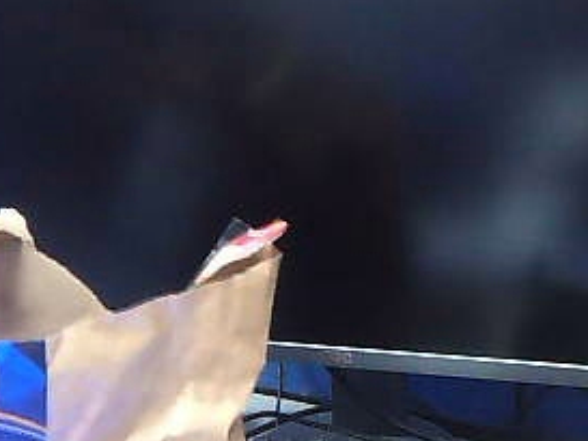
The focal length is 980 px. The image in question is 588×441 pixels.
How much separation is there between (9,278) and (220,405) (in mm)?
135

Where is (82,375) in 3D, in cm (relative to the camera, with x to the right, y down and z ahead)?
(-9.2, 6.9, 45.0)

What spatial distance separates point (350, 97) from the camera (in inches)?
25.32

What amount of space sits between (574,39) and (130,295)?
1.213ft

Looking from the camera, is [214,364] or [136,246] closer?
[214,364]

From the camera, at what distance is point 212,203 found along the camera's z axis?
699 mm

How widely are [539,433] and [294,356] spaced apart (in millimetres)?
212

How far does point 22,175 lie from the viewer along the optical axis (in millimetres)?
734

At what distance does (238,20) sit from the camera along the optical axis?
64.7 cm

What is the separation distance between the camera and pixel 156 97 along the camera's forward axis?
684 millimetres

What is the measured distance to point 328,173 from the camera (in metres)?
0.666

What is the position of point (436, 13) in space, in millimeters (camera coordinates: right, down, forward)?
(88, -128, 606)

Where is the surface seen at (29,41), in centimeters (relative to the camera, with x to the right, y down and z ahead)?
(-17.6, -12.0, 69.7)

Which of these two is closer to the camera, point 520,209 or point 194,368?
point 194,368

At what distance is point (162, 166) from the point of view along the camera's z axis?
701 millimetres

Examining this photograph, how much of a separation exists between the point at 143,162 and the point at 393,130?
0.180m

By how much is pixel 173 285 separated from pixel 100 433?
0.279m

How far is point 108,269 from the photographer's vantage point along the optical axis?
0.741 m

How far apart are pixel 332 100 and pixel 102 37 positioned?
0.160 metres

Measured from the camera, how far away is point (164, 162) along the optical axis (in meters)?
0.699

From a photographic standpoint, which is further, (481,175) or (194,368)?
(481,175)
